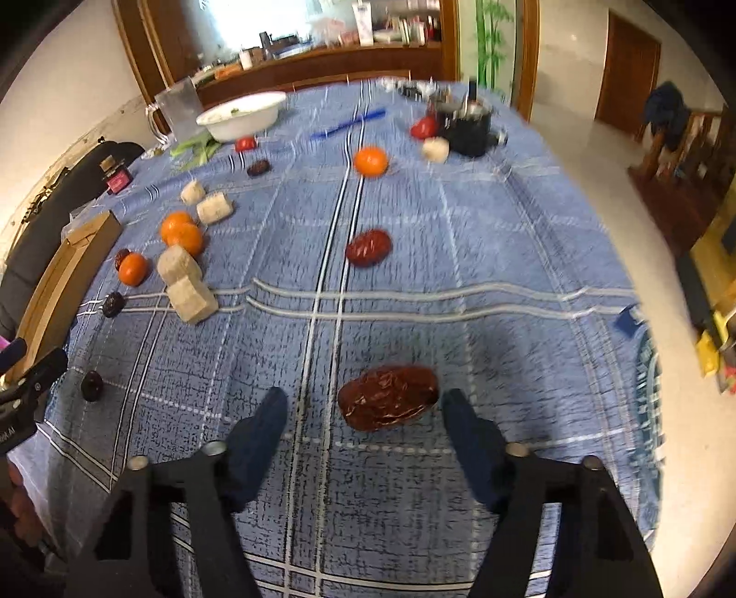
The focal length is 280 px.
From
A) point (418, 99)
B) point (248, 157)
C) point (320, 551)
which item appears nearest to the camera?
point (320, 551)

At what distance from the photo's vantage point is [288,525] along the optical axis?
10.5 cm

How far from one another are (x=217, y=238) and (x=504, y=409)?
0.832ft

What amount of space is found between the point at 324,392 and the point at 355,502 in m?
0.059

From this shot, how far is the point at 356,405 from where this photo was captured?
4.45 inches

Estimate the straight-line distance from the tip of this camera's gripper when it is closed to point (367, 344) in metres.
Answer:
0.032

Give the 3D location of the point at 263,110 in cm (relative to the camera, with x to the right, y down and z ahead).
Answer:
(-14.7, -30.4, 31.4)

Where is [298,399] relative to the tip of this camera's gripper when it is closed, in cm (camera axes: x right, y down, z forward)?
(-3.5, 0.7, 1.2)

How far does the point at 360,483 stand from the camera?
0.114 meters

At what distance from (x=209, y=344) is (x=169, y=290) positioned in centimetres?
4.7

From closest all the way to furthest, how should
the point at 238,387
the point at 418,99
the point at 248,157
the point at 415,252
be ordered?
the point at 238,387 < the point at 415,252 < the point at 248,157 < the point at 418,99

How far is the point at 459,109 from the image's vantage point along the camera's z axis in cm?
20.8

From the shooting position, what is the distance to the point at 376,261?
0.176m

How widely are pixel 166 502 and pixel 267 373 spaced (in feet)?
0.323

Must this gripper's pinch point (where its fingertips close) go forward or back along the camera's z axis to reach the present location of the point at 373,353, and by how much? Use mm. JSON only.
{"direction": "forward", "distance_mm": 21}

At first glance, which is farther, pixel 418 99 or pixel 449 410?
pixel 418 99

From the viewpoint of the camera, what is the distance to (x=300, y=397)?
0.142 metres

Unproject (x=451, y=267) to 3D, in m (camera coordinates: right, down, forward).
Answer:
(0.054, -0.031, 0.167)

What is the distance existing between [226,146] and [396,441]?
0.470 m

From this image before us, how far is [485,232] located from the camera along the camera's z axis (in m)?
0.176

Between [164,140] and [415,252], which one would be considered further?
[164,140]

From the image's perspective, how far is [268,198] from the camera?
0.245 m

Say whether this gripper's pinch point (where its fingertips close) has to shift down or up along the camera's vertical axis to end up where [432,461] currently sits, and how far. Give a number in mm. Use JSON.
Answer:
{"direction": "down", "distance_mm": 30}

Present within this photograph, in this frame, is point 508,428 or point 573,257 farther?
point 573,257

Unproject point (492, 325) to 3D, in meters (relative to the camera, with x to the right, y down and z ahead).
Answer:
(0.069, 0.005, 0.141)

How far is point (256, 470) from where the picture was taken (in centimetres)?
7.2

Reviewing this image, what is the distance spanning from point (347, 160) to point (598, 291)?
256 mm
